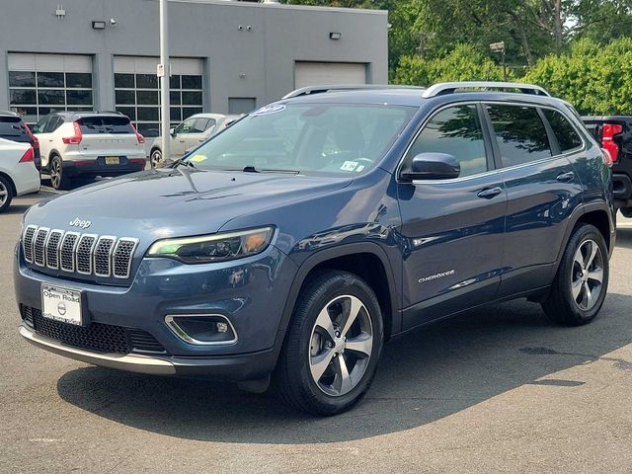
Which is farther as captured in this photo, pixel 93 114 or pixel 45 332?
pixel 93 114

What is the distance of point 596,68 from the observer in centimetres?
3397

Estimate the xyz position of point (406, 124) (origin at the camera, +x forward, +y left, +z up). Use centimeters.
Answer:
(564, -54, 68)

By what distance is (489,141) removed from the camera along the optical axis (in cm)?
623

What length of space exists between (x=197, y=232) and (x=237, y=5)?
3422 centimetres

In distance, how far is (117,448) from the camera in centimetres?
447

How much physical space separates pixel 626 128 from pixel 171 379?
7705 mm

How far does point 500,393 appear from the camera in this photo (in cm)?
541

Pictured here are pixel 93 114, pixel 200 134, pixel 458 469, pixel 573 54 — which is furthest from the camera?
pixel 573 54

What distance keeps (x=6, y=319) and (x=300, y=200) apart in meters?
3.48

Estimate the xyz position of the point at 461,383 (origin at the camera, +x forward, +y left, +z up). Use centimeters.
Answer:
(561, -87, -88)

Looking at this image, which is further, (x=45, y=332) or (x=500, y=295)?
(x=500, y=295)

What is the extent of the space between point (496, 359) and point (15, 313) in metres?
3.83

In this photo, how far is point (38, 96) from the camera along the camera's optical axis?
32719mm

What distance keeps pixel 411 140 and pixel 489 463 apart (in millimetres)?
2065

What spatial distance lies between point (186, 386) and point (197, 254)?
133 cm

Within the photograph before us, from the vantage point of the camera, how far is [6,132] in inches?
736

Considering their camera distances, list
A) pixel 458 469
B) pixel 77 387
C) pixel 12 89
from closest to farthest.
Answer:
1. pixel 458 469
2. pixel 77 387
3. pixel 12 89

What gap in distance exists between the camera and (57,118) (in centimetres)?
2080

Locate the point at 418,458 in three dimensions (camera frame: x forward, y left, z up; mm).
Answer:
(4363, -476, -1033)

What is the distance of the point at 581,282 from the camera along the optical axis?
23.2 ft

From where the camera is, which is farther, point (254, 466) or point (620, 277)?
point (620, 277)

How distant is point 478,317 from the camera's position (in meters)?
7.46
